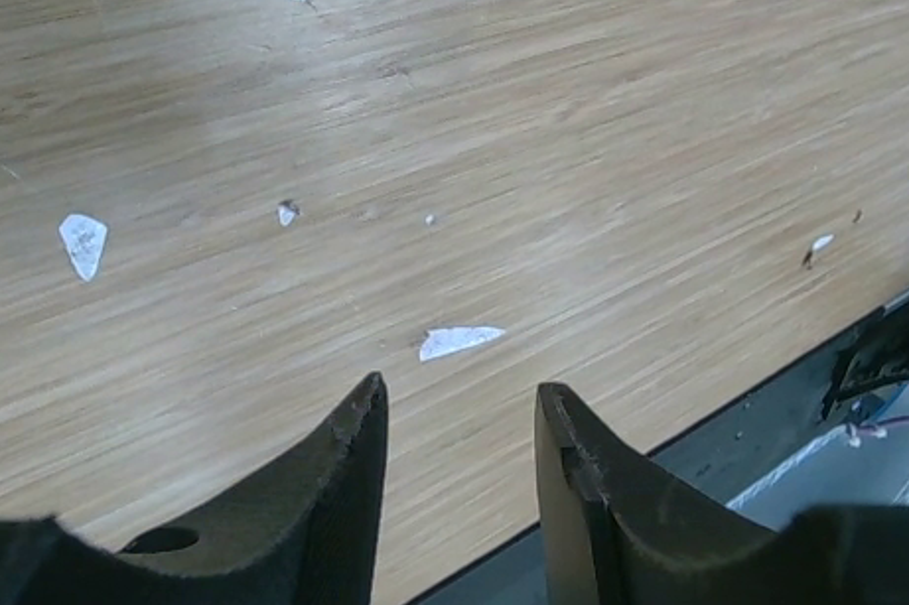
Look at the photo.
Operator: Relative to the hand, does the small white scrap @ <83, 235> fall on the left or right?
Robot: left
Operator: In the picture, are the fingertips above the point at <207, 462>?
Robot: yes
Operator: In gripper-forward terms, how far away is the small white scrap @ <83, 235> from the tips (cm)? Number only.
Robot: 3.5
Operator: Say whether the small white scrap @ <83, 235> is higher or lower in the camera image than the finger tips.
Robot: higher
